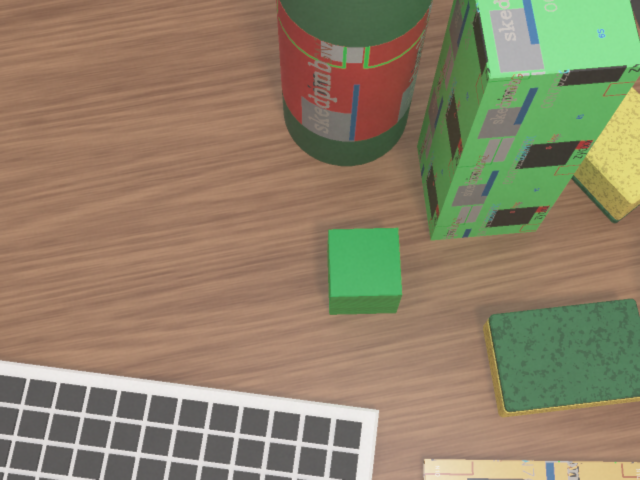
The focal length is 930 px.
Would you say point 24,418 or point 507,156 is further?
point 24,418

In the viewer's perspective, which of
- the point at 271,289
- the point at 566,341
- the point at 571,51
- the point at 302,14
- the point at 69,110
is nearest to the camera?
the point at 571,51

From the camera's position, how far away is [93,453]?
1.825ft

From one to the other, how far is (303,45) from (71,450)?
27.6 cm

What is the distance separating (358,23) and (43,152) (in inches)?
10.82

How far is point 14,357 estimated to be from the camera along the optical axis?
0.592m

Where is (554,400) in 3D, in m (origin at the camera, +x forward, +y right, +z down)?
(0.559, 0.141, 0.097)

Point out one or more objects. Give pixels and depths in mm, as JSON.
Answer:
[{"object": "block", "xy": [364, 271], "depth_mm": 568}]

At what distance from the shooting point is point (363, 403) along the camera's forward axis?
0.584 meters

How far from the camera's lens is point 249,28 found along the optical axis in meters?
0.674

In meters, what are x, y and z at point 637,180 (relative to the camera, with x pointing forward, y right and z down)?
(0.594, 0.203, -0.038)

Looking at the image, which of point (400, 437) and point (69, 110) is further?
point (69, 110)

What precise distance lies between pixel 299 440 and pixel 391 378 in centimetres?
7.2

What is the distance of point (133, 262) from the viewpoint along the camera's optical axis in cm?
61.4

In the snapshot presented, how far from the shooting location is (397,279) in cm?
56.6

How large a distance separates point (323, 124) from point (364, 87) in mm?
58

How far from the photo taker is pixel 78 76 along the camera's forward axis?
2.165 feet

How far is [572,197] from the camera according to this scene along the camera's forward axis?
0.632 m
